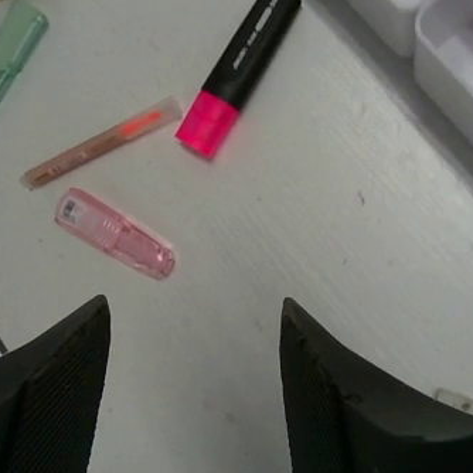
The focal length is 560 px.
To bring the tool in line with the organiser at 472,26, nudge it right.
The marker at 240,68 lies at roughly 31.8 cm from the camera.
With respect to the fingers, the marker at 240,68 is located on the right.
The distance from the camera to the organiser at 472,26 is 28.8 cm.
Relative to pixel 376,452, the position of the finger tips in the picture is higher.
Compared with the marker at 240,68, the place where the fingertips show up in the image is lower.
